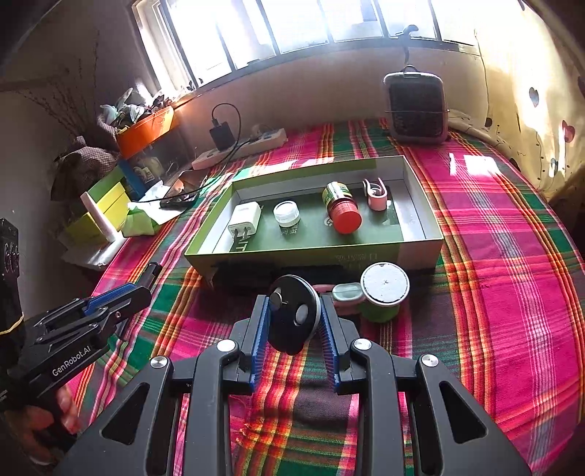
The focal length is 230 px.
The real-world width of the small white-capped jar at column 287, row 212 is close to 2.7 centimeters.
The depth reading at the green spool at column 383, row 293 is 13.4 centimeters.
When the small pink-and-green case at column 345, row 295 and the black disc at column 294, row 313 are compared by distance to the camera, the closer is the black disc.
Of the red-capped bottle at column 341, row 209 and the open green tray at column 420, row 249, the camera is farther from the red-capped bottle.
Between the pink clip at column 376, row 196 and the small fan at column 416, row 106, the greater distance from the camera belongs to the small fan.
